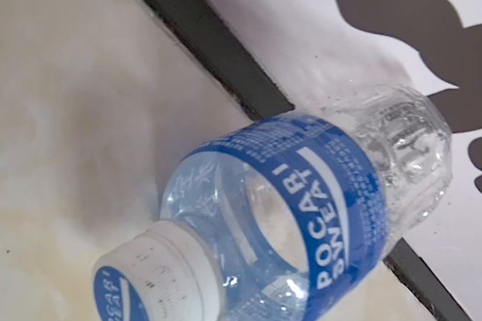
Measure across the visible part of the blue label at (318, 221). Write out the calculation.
True span ~ 5.6 cm
Edge pixels: (264, 121), (353, 286)
Span in the image = sqrt((353 - 264)**2 + (286 - 121)**2) = 187 px
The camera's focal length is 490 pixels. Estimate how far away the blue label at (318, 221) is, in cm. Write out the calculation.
Depth = focal length * true span / span in the image = 490 * 5.6 / 187 = 14.7 cm
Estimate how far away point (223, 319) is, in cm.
14.4
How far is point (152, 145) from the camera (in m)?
0.177
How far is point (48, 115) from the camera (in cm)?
14.9
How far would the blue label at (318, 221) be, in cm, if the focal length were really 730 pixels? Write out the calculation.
Depth = focal length * true span / span in the image = 730 * 5.6 / 187 = 21.9 cm
